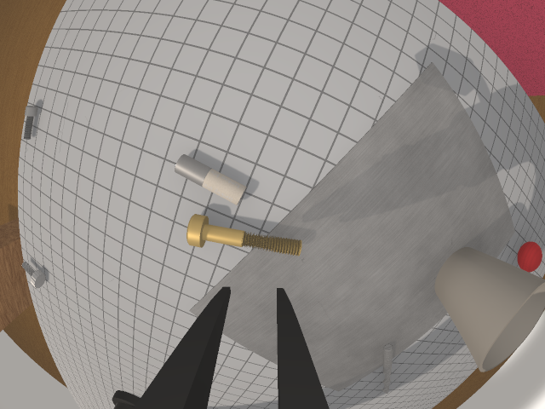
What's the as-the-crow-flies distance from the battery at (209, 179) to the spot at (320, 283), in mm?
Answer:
119 millimeters
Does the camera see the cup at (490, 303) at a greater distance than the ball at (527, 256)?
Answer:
no
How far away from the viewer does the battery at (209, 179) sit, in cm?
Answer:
14.8 centimeters
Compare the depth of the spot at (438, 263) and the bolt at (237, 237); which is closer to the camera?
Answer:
the bolt at (237, 237)
